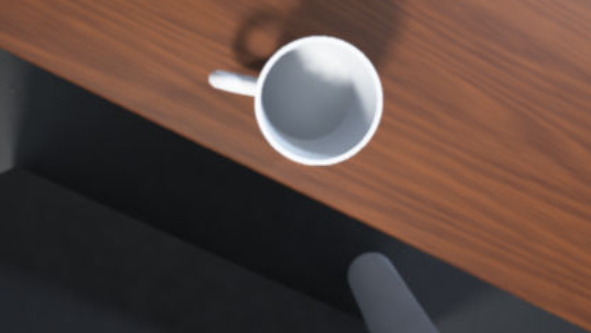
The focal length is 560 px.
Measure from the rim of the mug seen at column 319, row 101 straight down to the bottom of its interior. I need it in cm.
7.4

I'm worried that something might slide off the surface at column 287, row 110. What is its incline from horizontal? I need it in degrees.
0

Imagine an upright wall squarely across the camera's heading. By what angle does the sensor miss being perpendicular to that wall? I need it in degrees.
12

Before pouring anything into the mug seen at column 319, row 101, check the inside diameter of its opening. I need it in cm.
7.0

